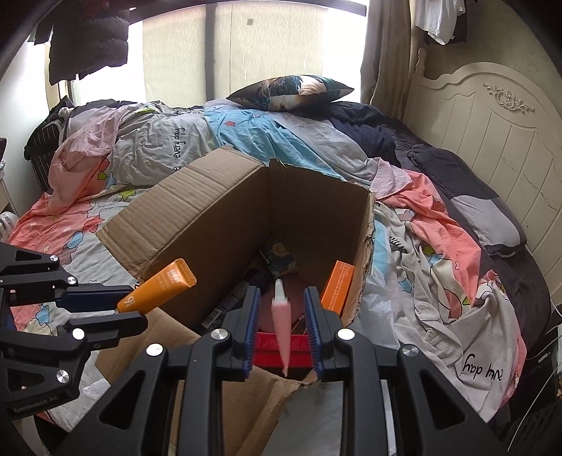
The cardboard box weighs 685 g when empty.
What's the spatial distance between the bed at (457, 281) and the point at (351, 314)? About 29.2 cm.
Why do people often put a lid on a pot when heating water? A lid traps heat, so the water boils sooner.
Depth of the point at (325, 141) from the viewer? About 57.0 cm.
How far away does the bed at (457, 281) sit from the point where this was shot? About 28.1 cm.
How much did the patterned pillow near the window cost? The photo can't tell.
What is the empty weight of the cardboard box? 685 g
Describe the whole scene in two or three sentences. An open cardboard box with a few items inside sits on an unmade bed covered in rumpled, colourful bedding. Black robotic gripper parts reach in from the left and bottom, and an orange object is by the left one. Behind the bed are a bright window with curtains and a pale carved headboard.
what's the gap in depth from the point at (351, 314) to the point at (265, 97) About 52.8 cm.
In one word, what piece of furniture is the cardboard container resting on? Bed
